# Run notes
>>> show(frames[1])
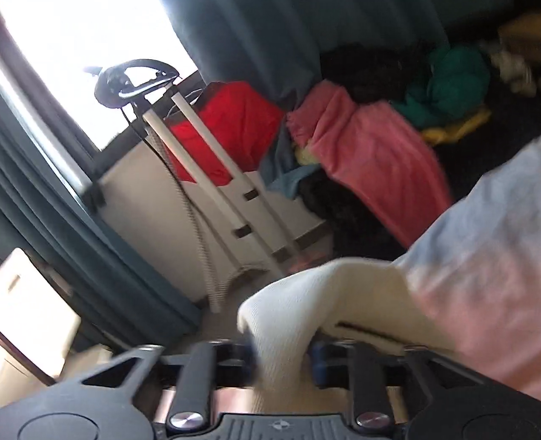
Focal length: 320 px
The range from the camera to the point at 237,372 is 92 mm.
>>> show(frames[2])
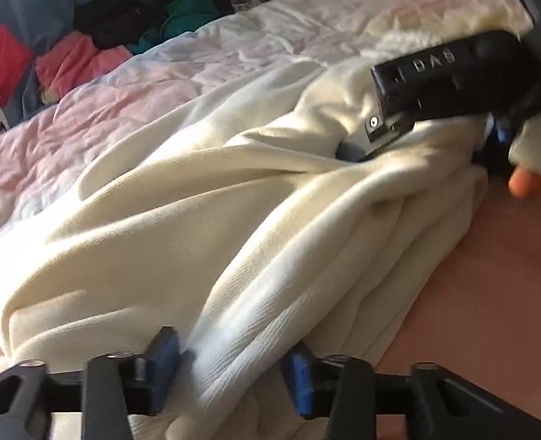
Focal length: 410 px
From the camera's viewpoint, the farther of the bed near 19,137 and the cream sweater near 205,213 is the bed.
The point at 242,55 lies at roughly 579 mm from the camera.
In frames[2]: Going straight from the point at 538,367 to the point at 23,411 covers 228 mm.
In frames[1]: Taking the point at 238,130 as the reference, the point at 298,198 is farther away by 165 mm.
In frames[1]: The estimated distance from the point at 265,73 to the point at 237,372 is 1125 mm.
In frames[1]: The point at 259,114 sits 895 mm from the camera.
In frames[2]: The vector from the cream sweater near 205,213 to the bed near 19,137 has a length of 513 mm.
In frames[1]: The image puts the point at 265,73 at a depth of 1058 mm.
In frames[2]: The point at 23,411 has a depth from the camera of 64 mm.
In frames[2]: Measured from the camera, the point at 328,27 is 633 mm away.
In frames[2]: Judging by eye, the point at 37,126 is 539 mm from the camera.
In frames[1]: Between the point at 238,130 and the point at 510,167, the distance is 754 mm.
